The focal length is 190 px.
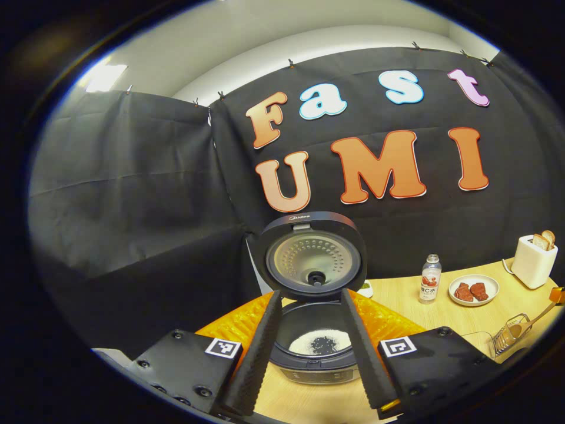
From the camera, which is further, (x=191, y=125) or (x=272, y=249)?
(x=191, y=125)

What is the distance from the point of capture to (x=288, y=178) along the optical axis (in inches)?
34.39

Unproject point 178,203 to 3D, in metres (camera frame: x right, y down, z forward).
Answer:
(-0.509, -0.048, 0.819)

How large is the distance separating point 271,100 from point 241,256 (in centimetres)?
101.0

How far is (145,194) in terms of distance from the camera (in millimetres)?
672

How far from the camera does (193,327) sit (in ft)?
2.194

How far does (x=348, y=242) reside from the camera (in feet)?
1.067

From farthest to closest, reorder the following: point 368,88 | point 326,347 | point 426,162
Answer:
point 368,88
point 426,162
point 326,347

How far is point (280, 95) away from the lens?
829mm

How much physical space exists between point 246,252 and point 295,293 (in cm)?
73.4

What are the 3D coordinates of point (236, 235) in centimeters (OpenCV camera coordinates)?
(-27.1, 15.5, 106.4)

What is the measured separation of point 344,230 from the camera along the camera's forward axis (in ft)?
1.016

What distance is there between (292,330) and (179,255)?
625 mm

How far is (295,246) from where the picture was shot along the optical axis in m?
0.367

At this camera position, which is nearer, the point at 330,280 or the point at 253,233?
the point at 330,280

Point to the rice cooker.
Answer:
[315,360]

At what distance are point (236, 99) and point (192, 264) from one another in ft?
3.699

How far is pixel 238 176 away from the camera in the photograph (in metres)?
1.067
